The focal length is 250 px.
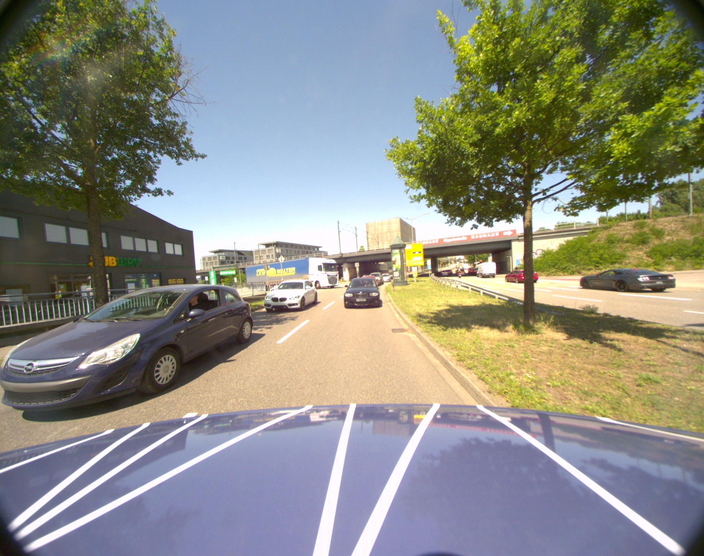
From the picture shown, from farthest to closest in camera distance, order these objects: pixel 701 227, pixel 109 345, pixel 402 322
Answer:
pixel 701 227
pixel 402 322
pixel 109 345

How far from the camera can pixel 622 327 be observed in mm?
6021

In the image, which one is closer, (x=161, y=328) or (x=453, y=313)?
(x=161, y=328)

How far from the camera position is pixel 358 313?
10.8 m

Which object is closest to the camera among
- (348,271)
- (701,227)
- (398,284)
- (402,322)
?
(402,322)

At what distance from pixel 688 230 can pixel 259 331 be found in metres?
49.5

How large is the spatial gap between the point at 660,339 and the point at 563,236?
44459 millimetres

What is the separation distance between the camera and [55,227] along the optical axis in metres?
14.3

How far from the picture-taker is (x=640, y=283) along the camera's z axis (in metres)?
13.2

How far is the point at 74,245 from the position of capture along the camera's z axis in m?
15.1

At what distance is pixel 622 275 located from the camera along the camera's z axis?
14.6 metres

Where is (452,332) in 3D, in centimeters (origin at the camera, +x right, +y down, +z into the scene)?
(255, 132, 633)

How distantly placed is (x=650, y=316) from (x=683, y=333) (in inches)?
112

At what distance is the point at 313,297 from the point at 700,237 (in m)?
45.9

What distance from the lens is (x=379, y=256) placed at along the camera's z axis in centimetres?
5858

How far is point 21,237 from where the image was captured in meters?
12.6

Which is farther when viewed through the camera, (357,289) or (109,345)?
(357,289)

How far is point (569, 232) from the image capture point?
38.7m

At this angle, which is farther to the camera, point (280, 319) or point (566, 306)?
point (566, 306)

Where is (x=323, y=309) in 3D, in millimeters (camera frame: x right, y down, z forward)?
(-1472, 1436, 12385)

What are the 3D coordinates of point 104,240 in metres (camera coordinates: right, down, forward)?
(-17.13, -2.73, 17.01)

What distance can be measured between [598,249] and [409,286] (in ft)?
88.0

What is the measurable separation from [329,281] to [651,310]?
81.7 feet
